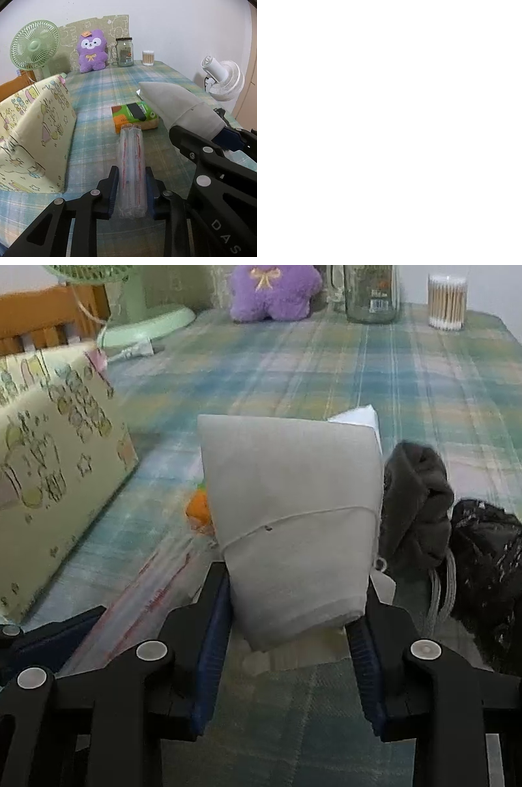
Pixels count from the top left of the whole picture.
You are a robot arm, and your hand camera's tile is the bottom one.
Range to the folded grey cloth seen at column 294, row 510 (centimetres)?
Approximately 11.1 centimetres
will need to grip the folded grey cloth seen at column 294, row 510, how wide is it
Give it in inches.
Approximately 1.9 inches
